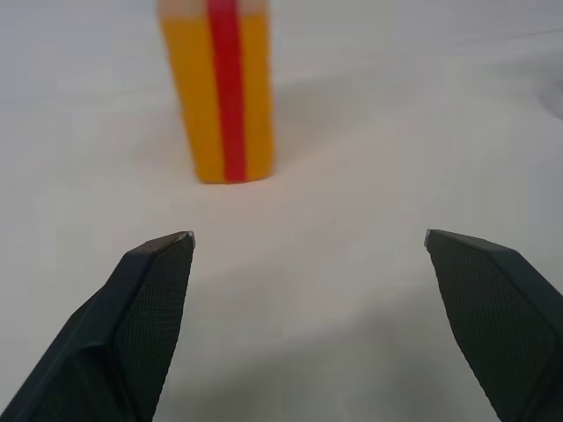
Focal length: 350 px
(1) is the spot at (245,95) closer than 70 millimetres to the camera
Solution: no
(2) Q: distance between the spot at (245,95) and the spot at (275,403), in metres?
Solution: about 0.12 metres
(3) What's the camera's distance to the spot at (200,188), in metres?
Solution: about 0.18 metres
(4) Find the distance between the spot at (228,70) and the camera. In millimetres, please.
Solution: about 145 millimetres
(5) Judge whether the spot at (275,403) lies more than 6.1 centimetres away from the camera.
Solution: yes
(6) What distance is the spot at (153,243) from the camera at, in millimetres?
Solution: about 85 millimetres
